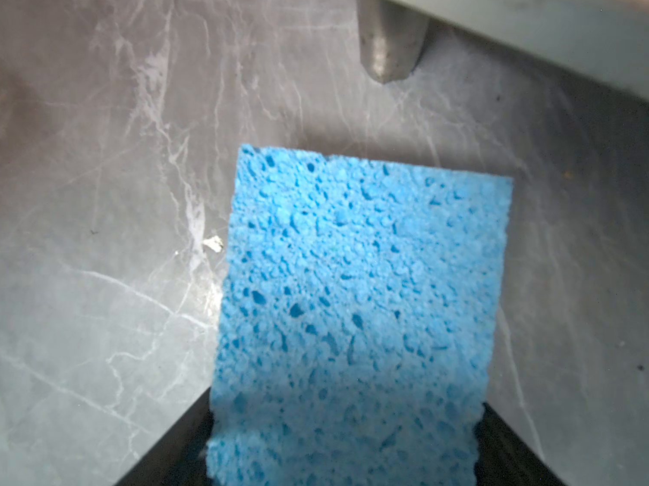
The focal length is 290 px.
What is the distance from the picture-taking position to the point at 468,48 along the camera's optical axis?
101mm

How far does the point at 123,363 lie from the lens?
0.415 feet

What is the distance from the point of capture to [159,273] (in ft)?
0.40

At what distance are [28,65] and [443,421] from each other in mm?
199

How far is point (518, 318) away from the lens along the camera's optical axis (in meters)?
0.10

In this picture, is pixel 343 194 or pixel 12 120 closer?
pixel 343 194

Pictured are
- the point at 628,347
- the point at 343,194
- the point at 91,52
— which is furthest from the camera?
the point at 91,52

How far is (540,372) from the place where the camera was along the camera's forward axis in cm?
10.1

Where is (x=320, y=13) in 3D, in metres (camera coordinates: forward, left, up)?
(0.109, 0.001, 0.083)

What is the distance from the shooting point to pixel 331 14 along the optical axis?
0.356ft

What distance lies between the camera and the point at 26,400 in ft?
0.44

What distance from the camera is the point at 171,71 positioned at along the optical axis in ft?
0.39

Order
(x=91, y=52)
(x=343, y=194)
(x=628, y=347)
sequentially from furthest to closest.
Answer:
(x=91, y=52) > (x=628, y=347) > (x=343, y=194)

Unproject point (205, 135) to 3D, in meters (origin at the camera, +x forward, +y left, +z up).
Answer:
(0.118, 0.047, 0.040)

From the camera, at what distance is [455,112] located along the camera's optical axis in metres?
0.10

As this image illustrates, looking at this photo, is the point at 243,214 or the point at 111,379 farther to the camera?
the point at 111,379

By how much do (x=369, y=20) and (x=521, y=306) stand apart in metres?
0.10

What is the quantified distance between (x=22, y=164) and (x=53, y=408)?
0.320 ft

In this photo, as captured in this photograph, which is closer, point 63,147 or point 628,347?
point 628,347

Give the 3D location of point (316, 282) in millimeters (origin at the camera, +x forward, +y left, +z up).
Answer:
(74, 2, -9)

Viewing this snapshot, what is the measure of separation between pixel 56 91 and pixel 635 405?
9.88 inches

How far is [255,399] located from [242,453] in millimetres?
12

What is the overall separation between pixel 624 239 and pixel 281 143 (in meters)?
0.13
